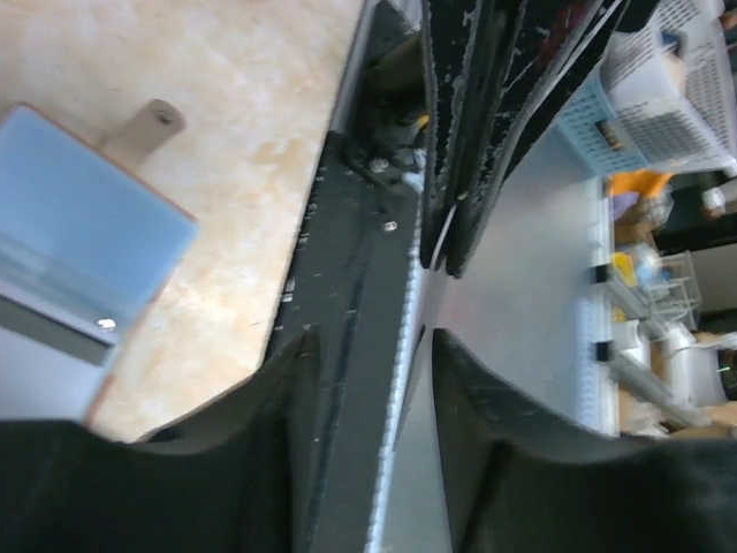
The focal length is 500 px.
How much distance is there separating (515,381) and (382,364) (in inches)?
8.16

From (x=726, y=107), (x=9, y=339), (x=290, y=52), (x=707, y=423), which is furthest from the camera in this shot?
(x=707, y=423)

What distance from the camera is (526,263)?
1.977 ft

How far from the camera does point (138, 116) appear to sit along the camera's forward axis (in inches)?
10.71

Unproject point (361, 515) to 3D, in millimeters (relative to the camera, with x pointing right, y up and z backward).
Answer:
(-5, -169, -350)

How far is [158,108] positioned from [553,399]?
51.7cm

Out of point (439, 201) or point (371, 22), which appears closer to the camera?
point (439, 201)

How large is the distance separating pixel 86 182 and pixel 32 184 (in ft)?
0.07

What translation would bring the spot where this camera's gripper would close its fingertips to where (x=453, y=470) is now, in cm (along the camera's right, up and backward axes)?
(1.5, -2.0, 4.8)

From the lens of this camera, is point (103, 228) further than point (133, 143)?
No

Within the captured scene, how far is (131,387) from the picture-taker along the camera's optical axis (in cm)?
26.3

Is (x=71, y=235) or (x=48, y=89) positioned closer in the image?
(x=71, y=235)

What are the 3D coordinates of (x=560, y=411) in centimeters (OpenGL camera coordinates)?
(23.1, -16.3, -59.4)

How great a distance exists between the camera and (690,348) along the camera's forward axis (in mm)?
871

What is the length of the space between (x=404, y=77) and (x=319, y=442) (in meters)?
0.29

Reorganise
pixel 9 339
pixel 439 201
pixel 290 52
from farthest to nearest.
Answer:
pixel 290 52
pixel 9 339
pixel 439 201

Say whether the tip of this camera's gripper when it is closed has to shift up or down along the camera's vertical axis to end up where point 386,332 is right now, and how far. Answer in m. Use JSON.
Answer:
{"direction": "down", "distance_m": 0.026}

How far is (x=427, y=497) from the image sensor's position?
0.41m

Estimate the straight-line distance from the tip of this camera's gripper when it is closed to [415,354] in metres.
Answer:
0.28

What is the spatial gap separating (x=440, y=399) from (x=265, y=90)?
0.31 m

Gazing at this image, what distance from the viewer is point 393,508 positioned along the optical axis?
1.235 ft

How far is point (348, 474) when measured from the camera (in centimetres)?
34.9

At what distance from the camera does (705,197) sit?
3.76m

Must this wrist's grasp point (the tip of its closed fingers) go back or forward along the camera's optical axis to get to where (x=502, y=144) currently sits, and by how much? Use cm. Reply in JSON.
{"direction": "back", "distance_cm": 4.7}

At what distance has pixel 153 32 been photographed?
0.31 m

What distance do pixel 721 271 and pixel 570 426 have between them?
474.6cm

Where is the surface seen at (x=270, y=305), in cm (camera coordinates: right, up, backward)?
(-6.6, -2.0, -33.5)
